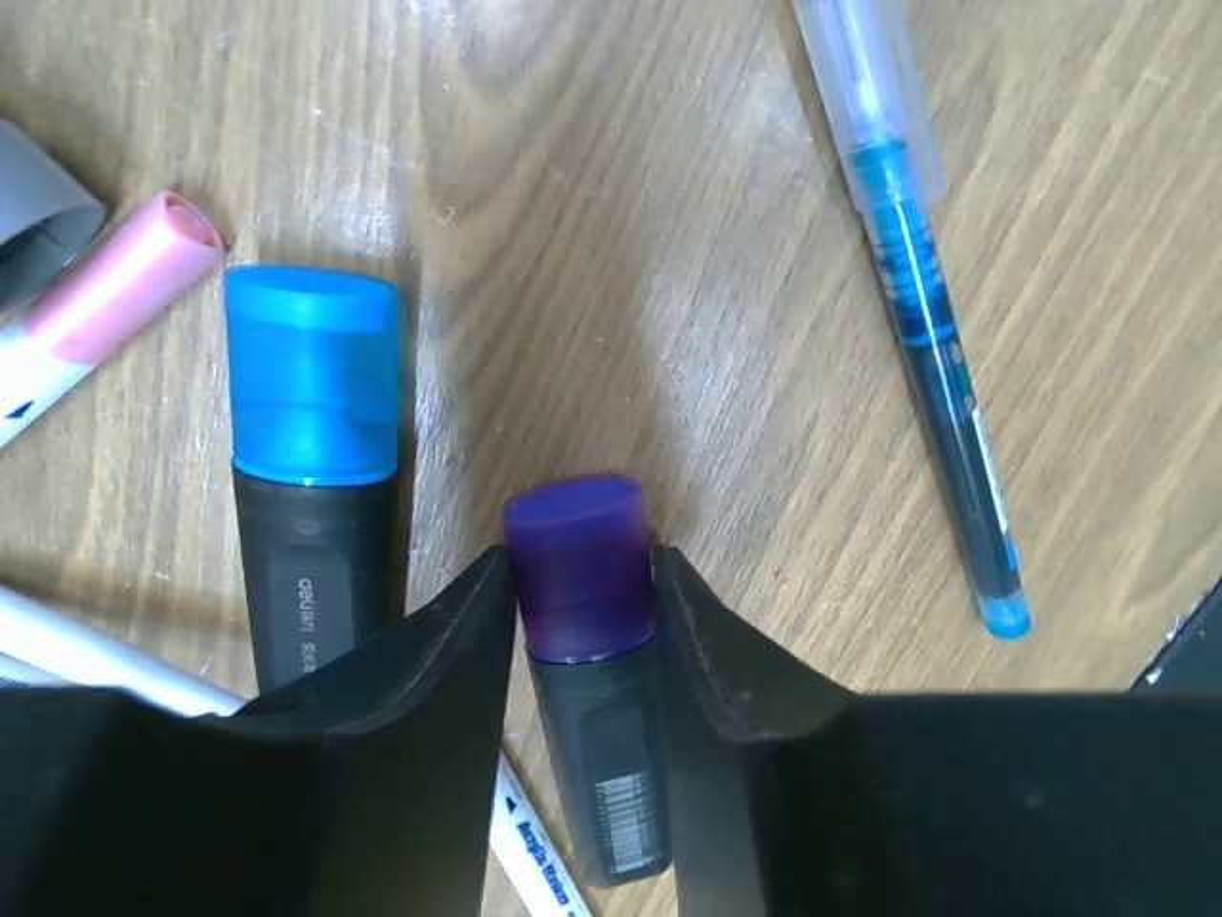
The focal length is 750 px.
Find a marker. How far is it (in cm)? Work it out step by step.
Pixel: (167, 247)
Edges: (59, 280), (117, 348)
Size in pixels = sqrt((117 - 59)^2 + (348 - 280)^2) = 89 px
Actual size ≈ 1.3 cm
Distance from the camera = focal length * actual size / size in pixels = 750 * 1.3 / 89 = 11.0 cm
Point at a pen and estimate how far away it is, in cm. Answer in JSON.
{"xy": [854, 39], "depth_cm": 11.1}
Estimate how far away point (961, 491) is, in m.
0.148
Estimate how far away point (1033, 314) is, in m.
0.141
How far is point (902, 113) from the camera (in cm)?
11.8
